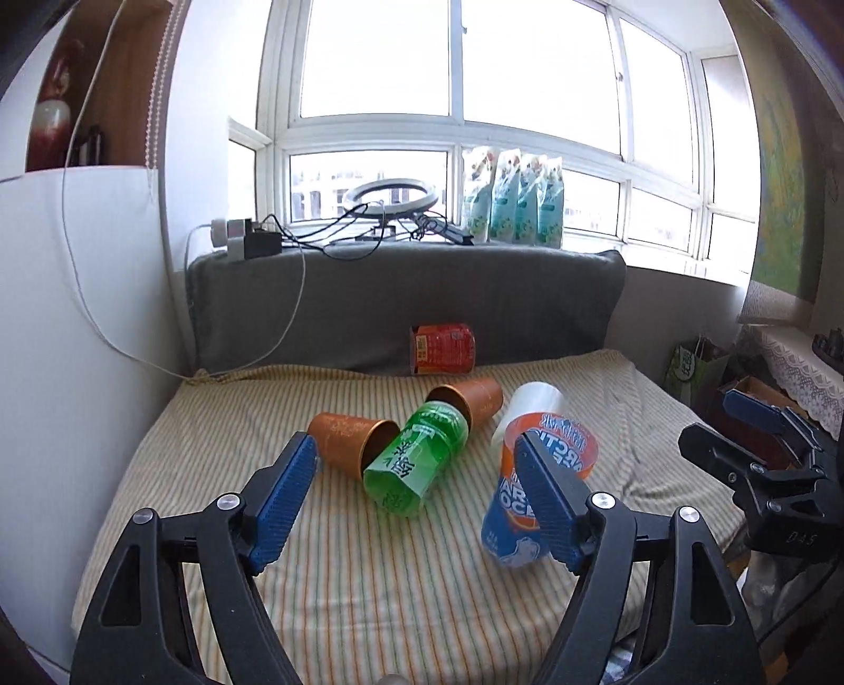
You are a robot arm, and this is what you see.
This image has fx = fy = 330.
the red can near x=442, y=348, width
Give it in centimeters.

About 10.0 cm, judging by the image.

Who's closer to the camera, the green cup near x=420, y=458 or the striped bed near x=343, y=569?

The striped bed is closer to the camera.

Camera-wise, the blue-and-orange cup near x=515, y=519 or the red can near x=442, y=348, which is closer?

It looks like the blue-and-orange cup is nearer.

